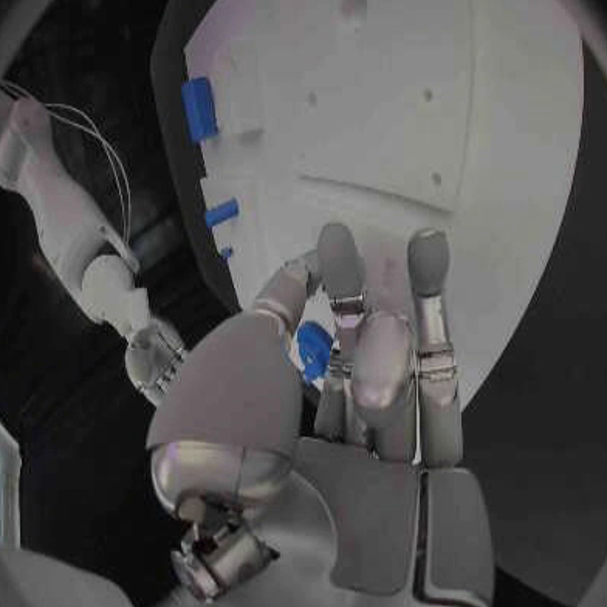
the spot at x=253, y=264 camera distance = 0.256 m
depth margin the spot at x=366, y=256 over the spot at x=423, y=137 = 0.055 m
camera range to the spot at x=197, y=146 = 0.269 m
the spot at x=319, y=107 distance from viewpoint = 0.108 m
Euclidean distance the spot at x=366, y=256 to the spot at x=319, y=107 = 0.080 m
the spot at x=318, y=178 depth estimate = 0.140 m
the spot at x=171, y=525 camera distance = 0.446 m
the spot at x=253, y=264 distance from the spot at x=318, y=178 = 0.140 m
